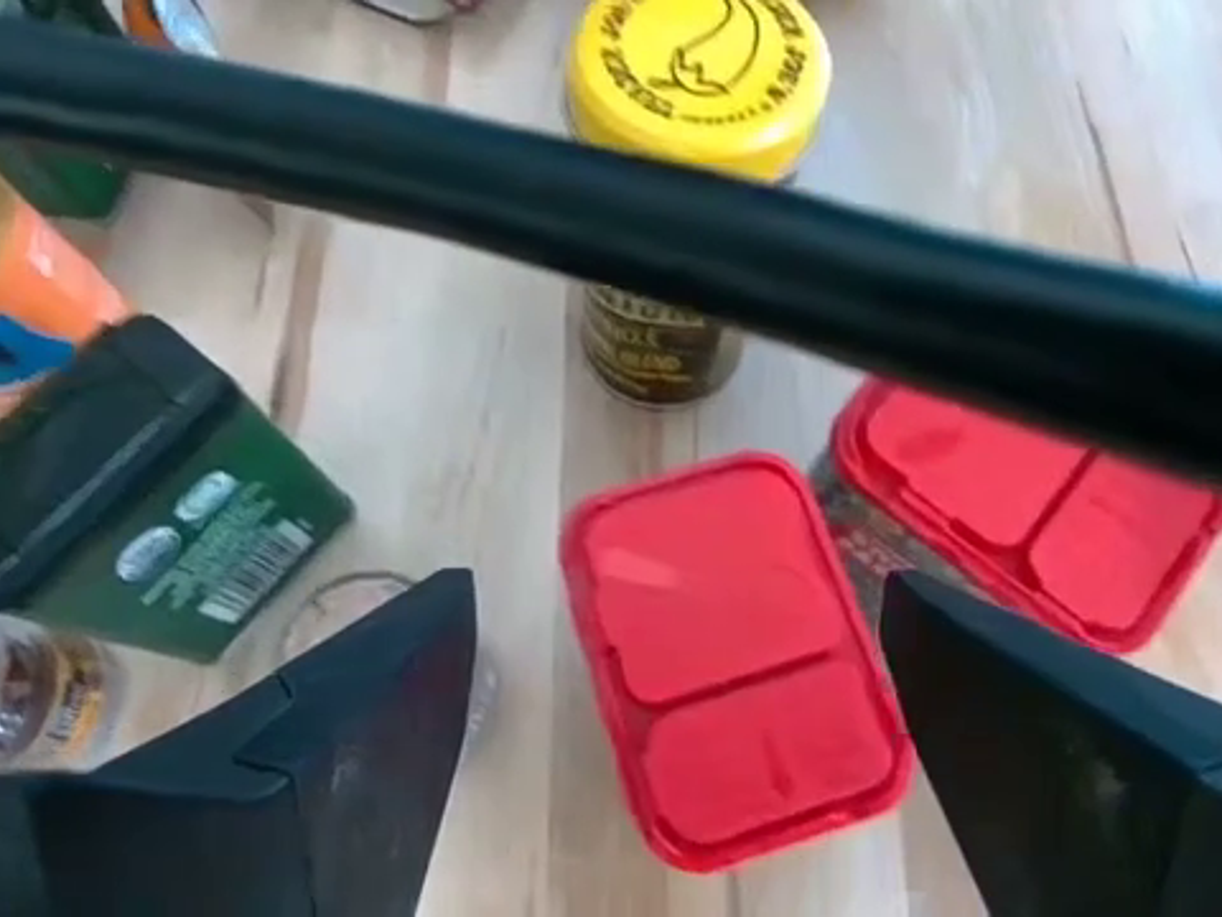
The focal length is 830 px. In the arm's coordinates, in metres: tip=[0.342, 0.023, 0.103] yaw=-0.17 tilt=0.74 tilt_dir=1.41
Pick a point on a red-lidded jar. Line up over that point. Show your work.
Red-lidded jar: at (961, 497)
Going straight down, the gripper lands at: (668, 644)
Gap right in the image ≈ 0.053 m
Gap up in the image ≈ 0.026 m
Image right, in the arm's axes = (cos(yaw), sin(yaw)) = (cos(-0.17), sin(-0.17)) = (0.986, -0.169)
Image up, in the arm's axes = (-sin(yaw), cos(yaw)) = (0.169, 0.986)
Move = gap right × image right + gap up × image up = 0.053 × (0.986, -0.169) + 0.026 × (0.169, 0.986) = (0.057, 0.017) m
Target = tip + move = (0.342, 0.023) + (0.057, 0.017) = (0.399, 0.040) m
Distance to move = √(0.057² + 0.017²) = 0.059 m
Lined up before the move (within 0.02 m)? 0.059 ≥ 0.02, so no
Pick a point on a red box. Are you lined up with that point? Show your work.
Red box: at (752, 717)
Going straight down, the gripper lands at: (668, 644)
Gap right in the image ≈ 0.013 m
Gap up in the image ≈ -0.012 m
Image right, in the arm's axes = (cos(yaw), sin(yaw)) = (cos(-0.17), sin(-0.17)) = (0.986, -0.169)
Image up, in the arm's axes = (-sin(yaw), cos(yaw)) = (0.169, 0.986)
Move = gap right × image right + gap up × image up = 0.013 × (0.986, -0.169) + (-0.012) × (0.169, 0.986) = (0.011, -0.014) m
Target = tip + move = (0.342, 0.023) + (0.011, -0.014) = (0.353, 0.009) m
Distance to move = √(0.011² + (-0.014)²) = 0.018 m
Lined up (within 0.02 m)? 0.018 < 0.02, so yes
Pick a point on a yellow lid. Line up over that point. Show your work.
Yellow lid: at (696, 72)
Going straight down, the gripper lands at: (668, 644)
Gap right in the image ≈ 0.006 m
Gap up in the image ≈ 0.096 m
Image right, in the arm's axes = (cos(yaw), sin(yaw)) = (cos(-0.17), sin(-0.17)) = (0.986, -0.169)
Image up, in the arm's axes = (-sin(yaw), cos(yaw)) = (0.169, 0.986)
Move = gap right × image right + gap up × image up = 0.006 × (0.986, -0.169) + 0.096 × (0.169, 0.986) = (0.022, 0.094) m
Target = tip + move = (0.342, 0.023) + (0.022, 0.094) = (0.364, 0.117) m
Distance to move = √(0.022² + 0.094²) = 0.097 m
Lined up before the move (within 0.02 m)? 0.097 ≥ 0.02, so no
